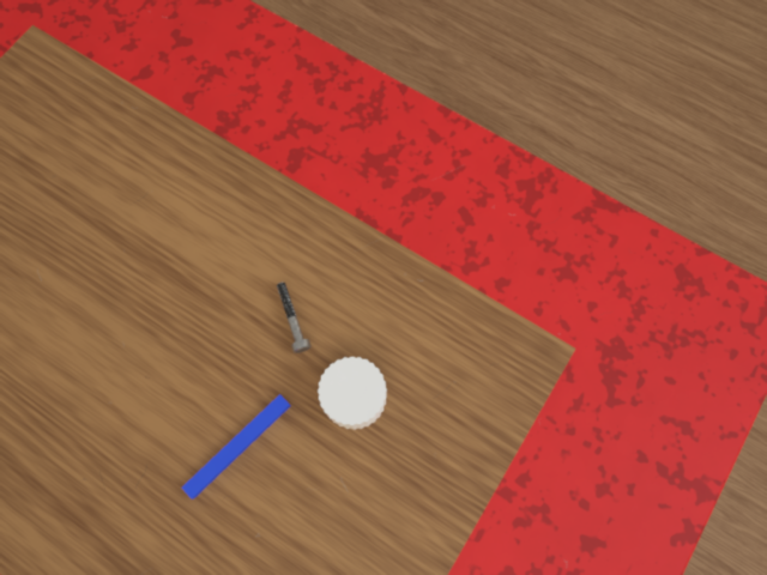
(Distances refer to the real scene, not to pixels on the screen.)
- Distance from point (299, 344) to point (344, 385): 4.0 cm
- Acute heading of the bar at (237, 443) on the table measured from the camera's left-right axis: 45°
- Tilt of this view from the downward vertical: 18°
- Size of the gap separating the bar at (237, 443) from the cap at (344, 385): 1.9 cm
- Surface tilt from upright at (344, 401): 90°
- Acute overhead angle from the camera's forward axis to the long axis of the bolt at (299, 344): 18°
